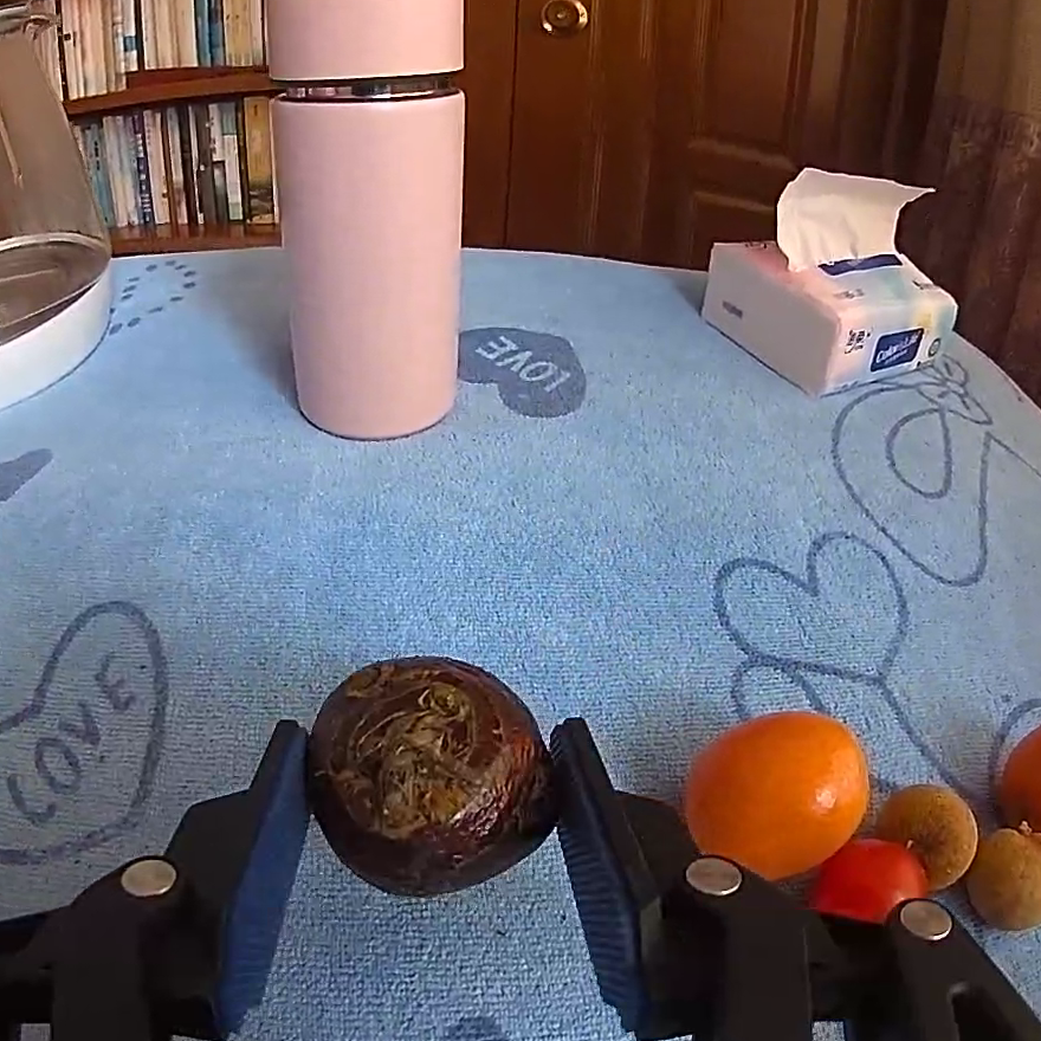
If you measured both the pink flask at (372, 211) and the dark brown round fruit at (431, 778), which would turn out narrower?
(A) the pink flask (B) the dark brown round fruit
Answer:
(B) the dark brown round fruit
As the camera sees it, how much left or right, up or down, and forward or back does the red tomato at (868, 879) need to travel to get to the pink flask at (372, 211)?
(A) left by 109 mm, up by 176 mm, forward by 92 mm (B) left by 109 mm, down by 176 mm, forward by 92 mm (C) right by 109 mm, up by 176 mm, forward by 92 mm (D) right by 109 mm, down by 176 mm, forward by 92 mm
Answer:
(A) left by 109 mm, up by 176 mm, forward by 92 mm
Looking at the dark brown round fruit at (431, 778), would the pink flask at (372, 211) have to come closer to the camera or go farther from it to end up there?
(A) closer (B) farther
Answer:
(A) closer
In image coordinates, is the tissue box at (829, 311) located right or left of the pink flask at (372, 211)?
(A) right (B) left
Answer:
(A) right
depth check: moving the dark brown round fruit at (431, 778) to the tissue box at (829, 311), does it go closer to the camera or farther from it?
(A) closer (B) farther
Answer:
(B) farther
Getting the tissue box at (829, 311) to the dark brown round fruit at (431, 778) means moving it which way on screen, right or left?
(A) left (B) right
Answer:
(A) left
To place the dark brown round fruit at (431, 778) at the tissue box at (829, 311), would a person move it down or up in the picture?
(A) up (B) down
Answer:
(A) up
